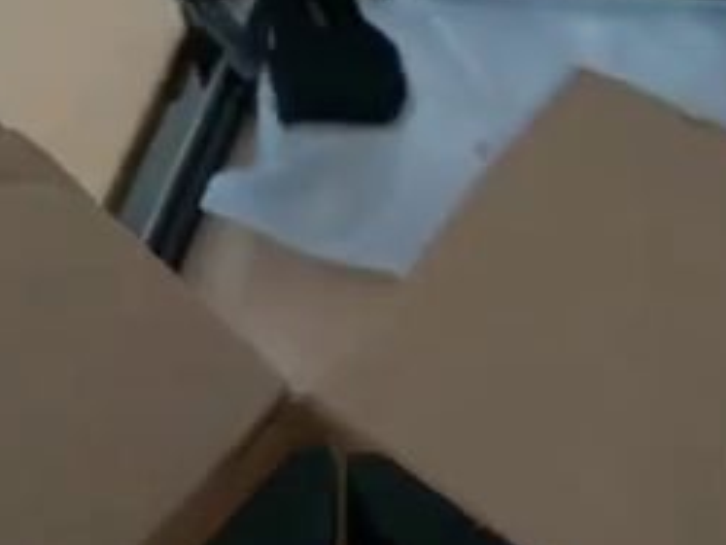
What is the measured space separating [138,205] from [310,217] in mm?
114

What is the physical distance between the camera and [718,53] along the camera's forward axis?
24.37 inches

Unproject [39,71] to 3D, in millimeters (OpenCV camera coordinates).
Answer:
(-238, -147, 677)

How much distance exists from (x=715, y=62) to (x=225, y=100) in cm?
30.7

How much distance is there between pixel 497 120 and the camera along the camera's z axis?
24.01 inches

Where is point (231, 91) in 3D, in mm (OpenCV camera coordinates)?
(-88, -119, 626)

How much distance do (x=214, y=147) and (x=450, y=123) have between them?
151 millimetres

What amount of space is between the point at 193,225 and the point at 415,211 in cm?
13.6

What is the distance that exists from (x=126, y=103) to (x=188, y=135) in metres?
0.069

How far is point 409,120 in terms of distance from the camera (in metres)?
0.617

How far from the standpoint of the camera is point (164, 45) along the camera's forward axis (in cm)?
67.8

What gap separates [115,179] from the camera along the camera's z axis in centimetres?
61.5

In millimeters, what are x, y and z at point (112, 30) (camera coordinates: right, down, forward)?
(-187, -179, 693)

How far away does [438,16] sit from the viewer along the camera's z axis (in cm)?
66.1

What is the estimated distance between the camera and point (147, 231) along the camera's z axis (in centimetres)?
57.5

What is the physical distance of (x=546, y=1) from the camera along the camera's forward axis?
0.661m

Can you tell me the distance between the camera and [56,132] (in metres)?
0.642
